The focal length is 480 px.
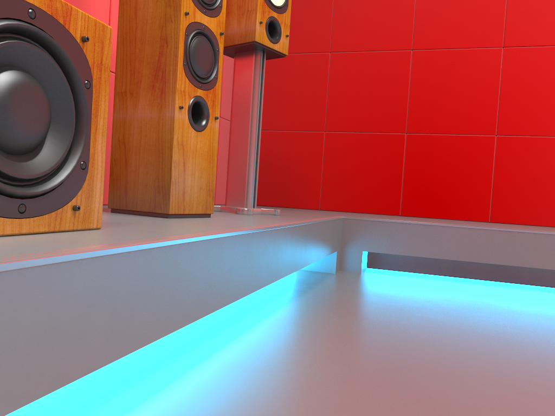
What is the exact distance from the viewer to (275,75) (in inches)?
124

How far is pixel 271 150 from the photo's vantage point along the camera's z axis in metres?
3.16

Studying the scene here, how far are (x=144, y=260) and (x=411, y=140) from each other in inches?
97.1

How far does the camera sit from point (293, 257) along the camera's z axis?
56.7 inches

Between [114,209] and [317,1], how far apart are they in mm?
2249

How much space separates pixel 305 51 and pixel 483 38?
105 centimetres

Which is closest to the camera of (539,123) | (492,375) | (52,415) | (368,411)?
(52,415)

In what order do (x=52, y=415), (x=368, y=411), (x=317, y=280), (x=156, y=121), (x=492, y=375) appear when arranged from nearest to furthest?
(x=52, y=415) < (x=368, y=411) < (x=492, y=375) < (x=156, y=121) < (x=317, y=280)

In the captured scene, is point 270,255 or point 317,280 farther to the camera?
point 317,280

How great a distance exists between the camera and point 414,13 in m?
2.88

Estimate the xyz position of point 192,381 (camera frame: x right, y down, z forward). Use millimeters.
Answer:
(-147, 301, 834)

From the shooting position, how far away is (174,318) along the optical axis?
774 millimetres

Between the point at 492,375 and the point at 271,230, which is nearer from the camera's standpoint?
the point at 492,375

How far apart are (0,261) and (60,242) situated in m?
0.19

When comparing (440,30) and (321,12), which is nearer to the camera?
(440,30)

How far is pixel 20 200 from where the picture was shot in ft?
2.25

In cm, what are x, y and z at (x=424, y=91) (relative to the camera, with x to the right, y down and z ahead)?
(87, -69, 286)

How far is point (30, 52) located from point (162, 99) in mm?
613

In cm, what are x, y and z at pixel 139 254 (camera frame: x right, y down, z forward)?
(-19, 6, 67)

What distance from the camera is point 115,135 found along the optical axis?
1376 millimetres

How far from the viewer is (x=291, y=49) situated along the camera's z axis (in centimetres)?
311

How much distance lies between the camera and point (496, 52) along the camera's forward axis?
2.74m

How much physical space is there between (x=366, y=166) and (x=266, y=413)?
238 cm
